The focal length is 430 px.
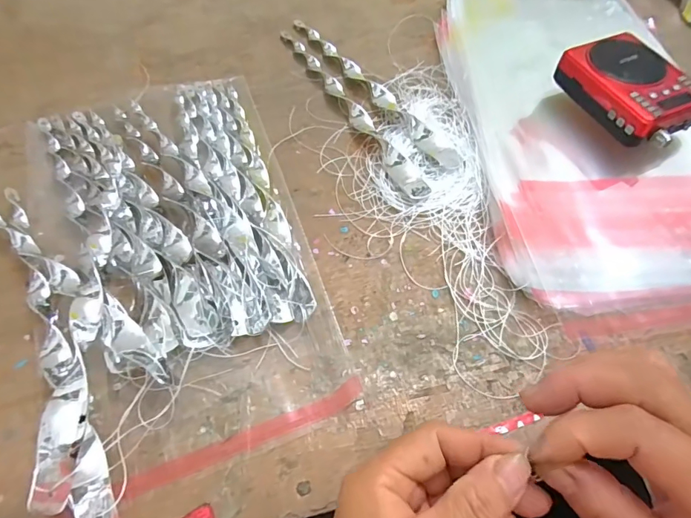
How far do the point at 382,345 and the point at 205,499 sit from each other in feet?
0.497

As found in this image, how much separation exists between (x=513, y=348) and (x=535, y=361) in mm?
17

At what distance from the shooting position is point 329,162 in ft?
1.368

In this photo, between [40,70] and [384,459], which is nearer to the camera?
[384,459]

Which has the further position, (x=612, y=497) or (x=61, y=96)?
(x=61, y=96)

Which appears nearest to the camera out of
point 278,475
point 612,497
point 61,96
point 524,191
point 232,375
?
point 612,497

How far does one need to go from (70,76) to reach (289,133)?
0.261 metres

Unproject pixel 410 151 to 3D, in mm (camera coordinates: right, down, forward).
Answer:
(64, -106, 419)

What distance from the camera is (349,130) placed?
43.9cm

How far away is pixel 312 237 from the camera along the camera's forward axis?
0.373m

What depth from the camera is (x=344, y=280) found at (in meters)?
0.352

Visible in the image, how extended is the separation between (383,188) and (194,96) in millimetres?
225

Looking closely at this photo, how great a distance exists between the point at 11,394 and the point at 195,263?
0.498ft

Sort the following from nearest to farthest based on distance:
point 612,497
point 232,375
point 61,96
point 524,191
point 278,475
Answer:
point 612,497
point 278,475
point 232,375
point 524,191
point 61,96

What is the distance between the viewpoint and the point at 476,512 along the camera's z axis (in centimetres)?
16.4

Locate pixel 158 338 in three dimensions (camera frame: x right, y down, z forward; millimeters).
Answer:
(-134, 57, 314)

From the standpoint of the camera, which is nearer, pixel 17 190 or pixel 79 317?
pixel 79 317

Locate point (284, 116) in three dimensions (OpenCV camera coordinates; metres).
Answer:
(-0.063, -0.148, 0.451)

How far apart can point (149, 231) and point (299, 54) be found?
0.931ft

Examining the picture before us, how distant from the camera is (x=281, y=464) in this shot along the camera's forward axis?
28.2 centimetres

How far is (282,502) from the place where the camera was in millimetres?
270

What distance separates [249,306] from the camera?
326 millimetres

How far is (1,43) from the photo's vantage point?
0.512 metres
